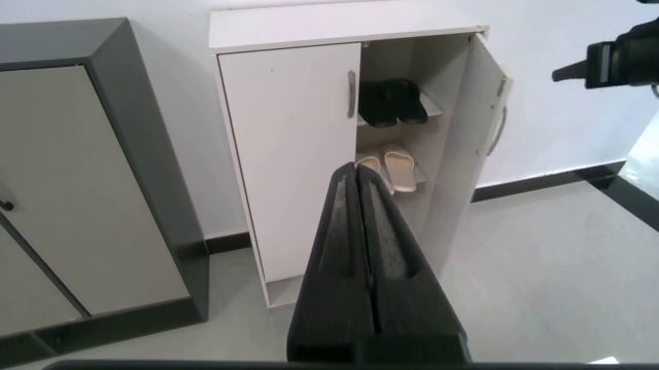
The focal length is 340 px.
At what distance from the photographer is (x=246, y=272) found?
1120mm

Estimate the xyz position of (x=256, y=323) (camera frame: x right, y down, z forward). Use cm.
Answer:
(-20.3, 39.8, 100.3)

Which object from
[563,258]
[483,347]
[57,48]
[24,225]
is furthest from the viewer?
[563,258]

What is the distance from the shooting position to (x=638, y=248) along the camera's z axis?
1193 millimetres

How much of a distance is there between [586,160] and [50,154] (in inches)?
70.29

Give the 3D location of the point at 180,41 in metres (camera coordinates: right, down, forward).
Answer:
(-0.331, -0.333, 0.780)

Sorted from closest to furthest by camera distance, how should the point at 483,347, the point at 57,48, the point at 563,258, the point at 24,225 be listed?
the point at 57,48 → the point at 24,225 → the point at 483,347 → the point at 563,258

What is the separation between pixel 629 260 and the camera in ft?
3.803

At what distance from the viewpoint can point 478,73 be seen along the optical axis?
2.157ft

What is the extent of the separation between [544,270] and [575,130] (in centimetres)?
57.6

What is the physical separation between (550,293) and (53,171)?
1.322m

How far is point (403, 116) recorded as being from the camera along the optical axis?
2.522ft

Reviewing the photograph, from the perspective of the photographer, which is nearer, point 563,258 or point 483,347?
point 483,347

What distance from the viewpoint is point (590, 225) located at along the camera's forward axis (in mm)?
1255

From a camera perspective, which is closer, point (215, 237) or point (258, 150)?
point (258, 150)

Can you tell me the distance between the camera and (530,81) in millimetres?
1098

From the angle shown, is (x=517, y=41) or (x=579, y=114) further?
(x=579, y=114)

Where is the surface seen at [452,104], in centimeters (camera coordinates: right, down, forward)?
(27.6, -18.3, 74.8)

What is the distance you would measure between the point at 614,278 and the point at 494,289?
16.29 inches

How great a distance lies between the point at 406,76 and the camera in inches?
37.04

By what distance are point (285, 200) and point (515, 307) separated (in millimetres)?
791

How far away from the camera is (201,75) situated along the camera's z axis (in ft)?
2.731

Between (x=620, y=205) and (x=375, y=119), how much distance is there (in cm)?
124.4
